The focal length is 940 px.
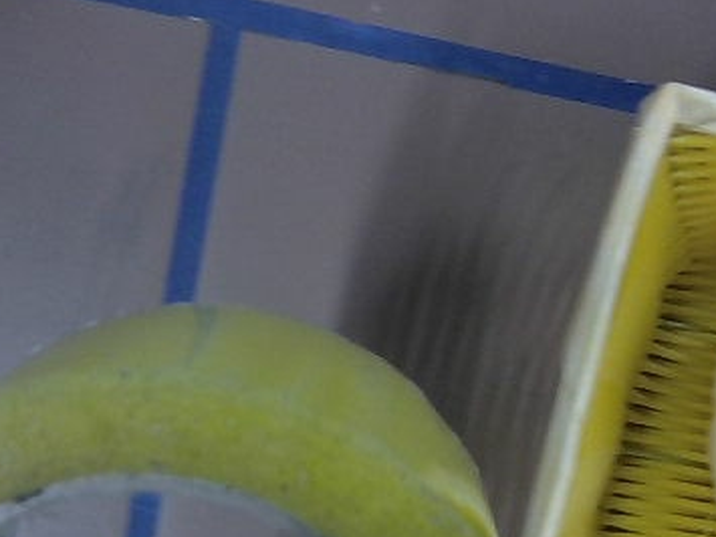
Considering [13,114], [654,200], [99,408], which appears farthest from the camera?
[13,114]

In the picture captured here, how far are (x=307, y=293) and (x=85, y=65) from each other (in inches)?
3.85

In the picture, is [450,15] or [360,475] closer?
[360,475]

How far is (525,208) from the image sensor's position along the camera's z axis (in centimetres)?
30.1

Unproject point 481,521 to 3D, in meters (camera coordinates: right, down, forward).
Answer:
(0.017, 0.036, 0.131)

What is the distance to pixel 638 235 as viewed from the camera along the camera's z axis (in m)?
0.243

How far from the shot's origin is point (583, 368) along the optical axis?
0.785 feet

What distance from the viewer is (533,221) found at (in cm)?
30.1

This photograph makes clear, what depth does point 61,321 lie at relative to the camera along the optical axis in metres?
0.299

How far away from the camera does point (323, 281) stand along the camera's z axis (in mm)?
300

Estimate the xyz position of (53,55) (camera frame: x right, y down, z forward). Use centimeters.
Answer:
(-9.4, -6.5, 29.7)

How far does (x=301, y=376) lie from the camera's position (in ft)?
0.443

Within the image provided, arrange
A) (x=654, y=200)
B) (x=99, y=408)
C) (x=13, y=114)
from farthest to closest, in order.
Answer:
1. (x=13, y=114)
2. (x=654, y=200)
3. (x=99, y=408)

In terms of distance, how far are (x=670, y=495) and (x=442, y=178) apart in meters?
0.127

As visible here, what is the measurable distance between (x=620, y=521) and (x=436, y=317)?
9.0 cm

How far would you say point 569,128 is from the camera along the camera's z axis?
0.986 feet

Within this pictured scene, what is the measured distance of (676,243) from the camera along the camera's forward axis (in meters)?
0.285

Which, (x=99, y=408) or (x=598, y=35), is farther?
(x=598, y=35)

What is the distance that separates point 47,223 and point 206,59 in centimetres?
7.1

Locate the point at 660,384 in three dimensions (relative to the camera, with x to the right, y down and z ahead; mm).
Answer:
(98, 37, 298)

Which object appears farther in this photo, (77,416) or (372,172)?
(372,172)

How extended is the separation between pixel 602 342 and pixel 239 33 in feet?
0.483
